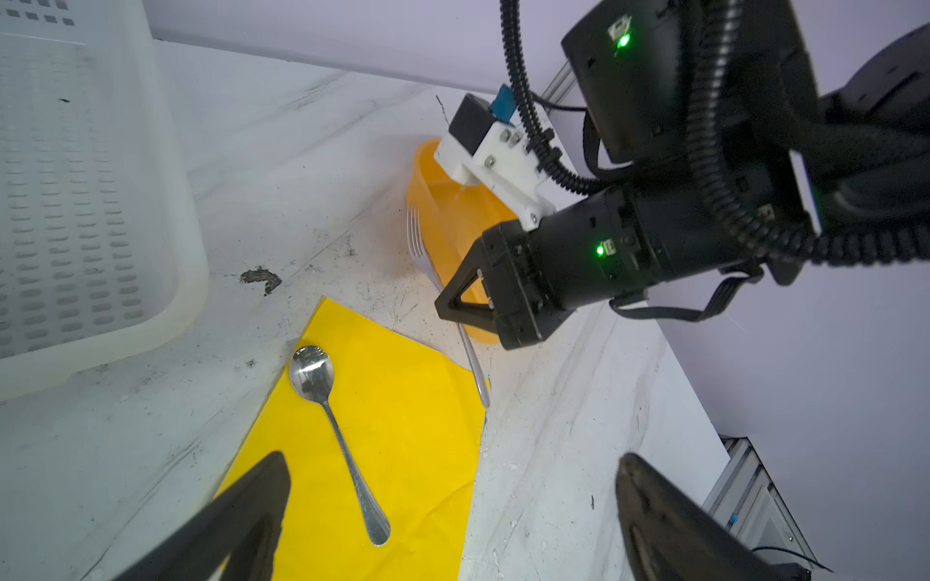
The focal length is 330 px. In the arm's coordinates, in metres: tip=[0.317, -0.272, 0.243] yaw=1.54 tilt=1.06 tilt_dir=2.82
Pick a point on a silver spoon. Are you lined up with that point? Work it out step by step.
Silver spoon: at (311, 364)
Spot straight below the gripper: (328, 485)
Offset right in the image: about -0.032 m
Offset up in the image: about 0.084 m
Image right, in the arm's axes = (cos(yaw), sin(yaw)) = (cos(1.54), sin(1.54)) = (0.031, 1.000)
Image up, in the arm's axes = (-sin(yaw), cos(yaw)) = (-1.000, 0.031)
Move = offset right * image right + offset up * image up = -0.032 * (0.031, 1.000) + 0.084 * (-1.000, 0.031) = (-0.085, -0.029) m
Goal = tip + move = (0.317, -0.272) + (-0.085, -0.029) = (0.232, -0.301) m
Length of the move = sqrt((-0.085)^2 + (-0.029)^2) = 0.090 m
Lined up (within 0.02 m)? 0.090 >= 0.02, so no
